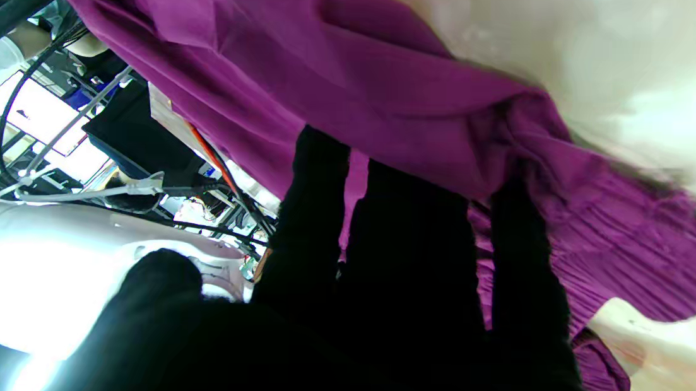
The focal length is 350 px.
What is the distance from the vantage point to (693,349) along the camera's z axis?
0.16 metres

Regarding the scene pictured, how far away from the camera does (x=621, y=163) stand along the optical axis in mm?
106

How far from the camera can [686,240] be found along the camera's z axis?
111mm

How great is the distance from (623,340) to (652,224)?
12.8 centimetres

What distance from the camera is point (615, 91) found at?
0.09 metres

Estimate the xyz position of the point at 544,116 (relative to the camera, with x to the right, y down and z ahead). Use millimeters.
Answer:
(62, -25, 107)

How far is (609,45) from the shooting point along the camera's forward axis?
81 millimetres

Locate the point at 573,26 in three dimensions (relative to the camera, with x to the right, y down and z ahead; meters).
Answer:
(0.056, -0.042, 0.083)

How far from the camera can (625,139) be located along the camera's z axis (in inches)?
3.87

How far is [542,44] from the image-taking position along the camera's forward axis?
9.1 cm

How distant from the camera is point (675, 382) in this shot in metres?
0.20

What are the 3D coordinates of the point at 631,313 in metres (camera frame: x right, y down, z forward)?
(0.140, 0.058, 0.168)

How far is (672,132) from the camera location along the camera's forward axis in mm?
88
